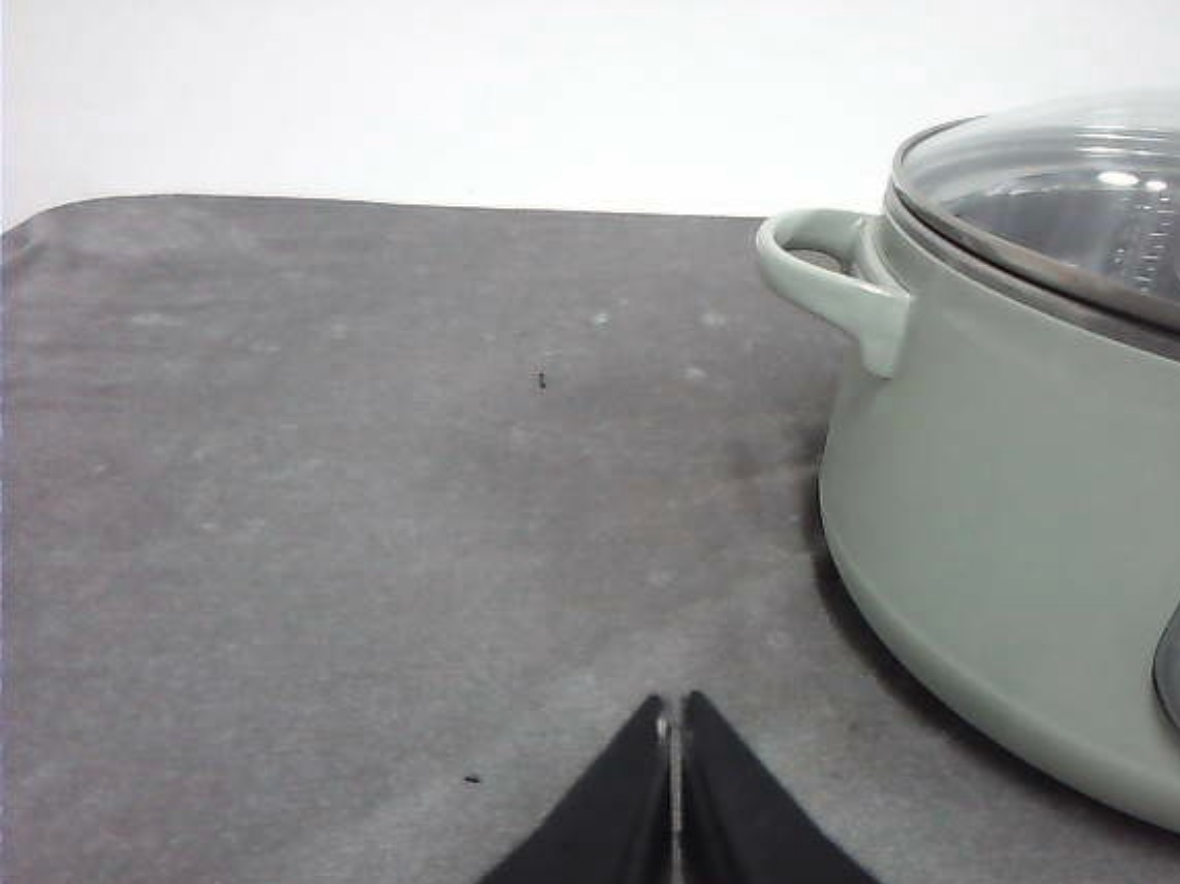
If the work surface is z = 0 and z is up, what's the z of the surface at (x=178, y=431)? 0.0 cm
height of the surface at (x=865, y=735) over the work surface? 0.0 cm
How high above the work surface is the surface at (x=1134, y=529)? 9.8 cm
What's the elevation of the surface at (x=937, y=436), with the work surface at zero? 9.4 cm
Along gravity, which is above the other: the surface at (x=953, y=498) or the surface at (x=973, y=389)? the surface at (x=973, y=389)
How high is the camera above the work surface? 20.9 cm
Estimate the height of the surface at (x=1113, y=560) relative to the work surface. 8.8 cm
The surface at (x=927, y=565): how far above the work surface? 5.8 cm
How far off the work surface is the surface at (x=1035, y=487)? 9.6 cm
